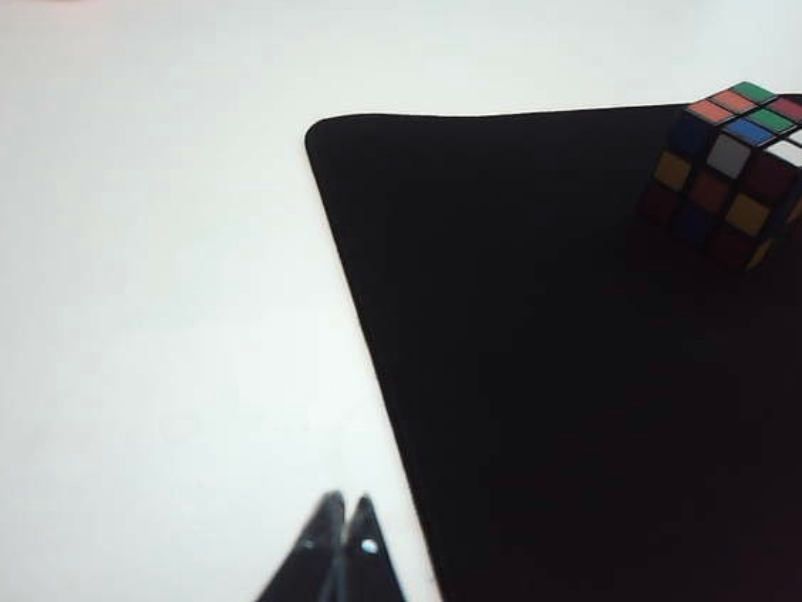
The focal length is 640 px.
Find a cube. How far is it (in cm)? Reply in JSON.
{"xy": [744, 167], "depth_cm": 27.1}
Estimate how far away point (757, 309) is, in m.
0.28
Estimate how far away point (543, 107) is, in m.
0.40
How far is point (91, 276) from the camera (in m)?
0.26
